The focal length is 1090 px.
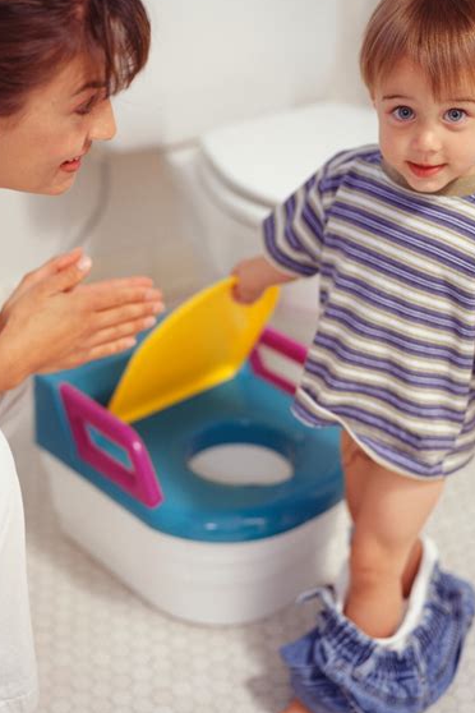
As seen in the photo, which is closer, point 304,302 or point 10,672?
point 10,672

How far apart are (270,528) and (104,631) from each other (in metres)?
0.24

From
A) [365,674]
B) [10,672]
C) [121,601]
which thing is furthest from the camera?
[121,601]

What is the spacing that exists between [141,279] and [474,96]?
0.39 metres

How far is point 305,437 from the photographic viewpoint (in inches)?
51.2

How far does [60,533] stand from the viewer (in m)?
1.41

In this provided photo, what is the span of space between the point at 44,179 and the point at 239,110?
787mm

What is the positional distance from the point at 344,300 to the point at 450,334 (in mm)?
112

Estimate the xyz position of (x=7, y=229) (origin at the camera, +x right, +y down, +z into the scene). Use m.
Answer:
(-0.37, -0.20, 1.72)

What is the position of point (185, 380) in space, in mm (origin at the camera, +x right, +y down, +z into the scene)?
(-65, 30, 1371)

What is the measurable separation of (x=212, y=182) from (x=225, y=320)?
25 centimetres

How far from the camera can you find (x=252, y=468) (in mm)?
1364

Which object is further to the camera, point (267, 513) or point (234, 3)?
point (234, 3)

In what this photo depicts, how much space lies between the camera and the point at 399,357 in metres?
0.97

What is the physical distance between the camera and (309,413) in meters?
1.05

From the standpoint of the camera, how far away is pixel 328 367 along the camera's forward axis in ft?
3.39

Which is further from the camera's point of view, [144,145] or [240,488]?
[144,145]

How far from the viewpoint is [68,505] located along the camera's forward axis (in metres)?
1.36

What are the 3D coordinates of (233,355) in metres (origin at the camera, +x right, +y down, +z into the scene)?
(-0.01, 0.00, 1.41)

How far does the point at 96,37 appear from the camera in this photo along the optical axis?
868 millimetres

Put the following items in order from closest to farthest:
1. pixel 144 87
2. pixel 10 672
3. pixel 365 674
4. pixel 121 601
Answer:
pixel 10 672
pixel 365 674
pixel 121 601
pixel 144 87

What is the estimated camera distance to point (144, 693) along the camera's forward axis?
1.17 m

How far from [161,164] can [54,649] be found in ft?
3.14
